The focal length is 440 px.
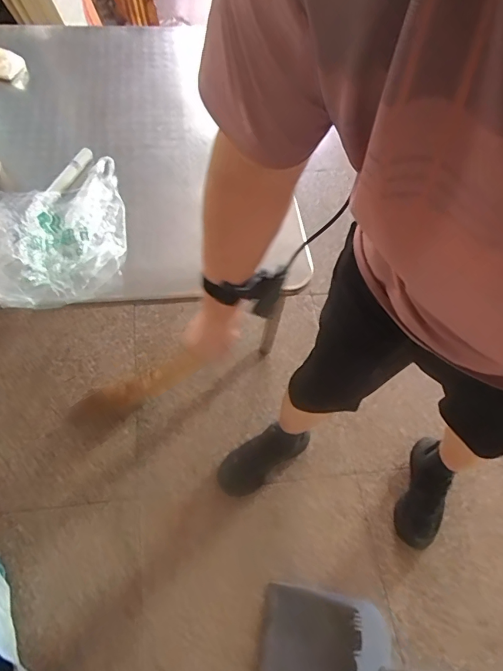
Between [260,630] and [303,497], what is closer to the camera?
[260,630]

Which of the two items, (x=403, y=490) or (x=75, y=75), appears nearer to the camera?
(x=75, y=75)

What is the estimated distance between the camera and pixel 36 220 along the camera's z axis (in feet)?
2.641

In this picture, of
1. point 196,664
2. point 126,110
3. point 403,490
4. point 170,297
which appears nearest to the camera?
point 170,297

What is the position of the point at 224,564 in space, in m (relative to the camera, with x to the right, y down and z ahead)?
(-0.068, 0.544, 1.046)

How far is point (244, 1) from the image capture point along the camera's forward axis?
0.239 metres

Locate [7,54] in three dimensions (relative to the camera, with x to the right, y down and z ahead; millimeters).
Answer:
(-594, -681, 1015)

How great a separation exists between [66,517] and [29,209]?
0.732 meters

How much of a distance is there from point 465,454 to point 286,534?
0.462 metres

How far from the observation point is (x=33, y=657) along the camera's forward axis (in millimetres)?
909

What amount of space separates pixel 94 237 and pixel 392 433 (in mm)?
948

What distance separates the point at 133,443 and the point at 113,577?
0.319 m

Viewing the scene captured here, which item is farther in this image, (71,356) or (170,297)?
(71,356)

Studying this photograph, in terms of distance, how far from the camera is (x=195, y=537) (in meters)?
1.066

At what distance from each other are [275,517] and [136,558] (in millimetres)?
350

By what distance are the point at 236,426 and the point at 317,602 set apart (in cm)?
46.4

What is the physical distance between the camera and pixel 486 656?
1.072m

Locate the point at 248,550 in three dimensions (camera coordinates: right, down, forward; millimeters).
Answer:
(-11, 520, 1072)

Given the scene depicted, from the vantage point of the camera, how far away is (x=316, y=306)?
56.70 inches

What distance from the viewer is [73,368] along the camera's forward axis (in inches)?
48.21

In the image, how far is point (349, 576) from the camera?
3.537 ft

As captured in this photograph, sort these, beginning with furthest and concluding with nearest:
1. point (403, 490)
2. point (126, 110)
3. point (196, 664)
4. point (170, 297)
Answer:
1. point (403, 490)
2. point (126, 110)
3. point (196, 664)
4. point (170, 297)

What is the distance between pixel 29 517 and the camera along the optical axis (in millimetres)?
1050
